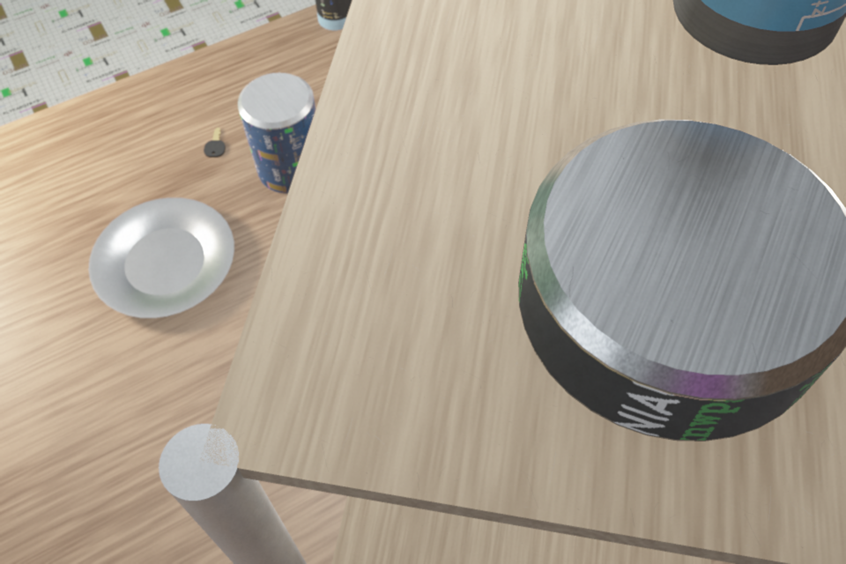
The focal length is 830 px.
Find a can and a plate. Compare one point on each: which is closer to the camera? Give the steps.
Can: pixel (684, 278), depth ~ 20.1 cm
Plate: pixel (161, 257), depth ~ 84.2 cm
Comparison: 20.1 < 84.2
Answer: can
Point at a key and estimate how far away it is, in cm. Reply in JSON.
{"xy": [215, 145], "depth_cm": 92.0}
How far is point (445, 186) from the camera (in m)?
0.262
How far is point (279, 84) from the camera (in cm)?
82.0
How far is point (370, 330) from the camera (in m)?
0.235
